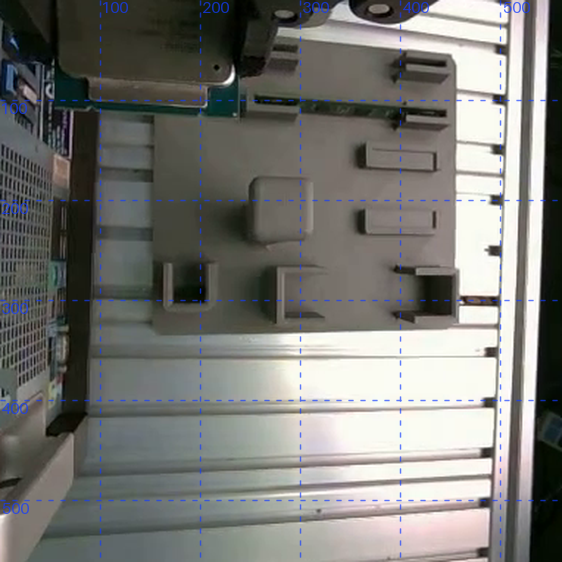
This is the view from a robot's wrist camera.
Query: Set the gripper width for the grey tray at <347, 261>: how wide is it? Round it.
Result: 21 cm
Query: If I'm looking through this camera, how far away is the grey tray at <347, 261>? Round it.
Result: 41 cm
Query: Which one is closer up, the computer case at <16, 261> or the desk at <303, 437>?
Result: The computer case
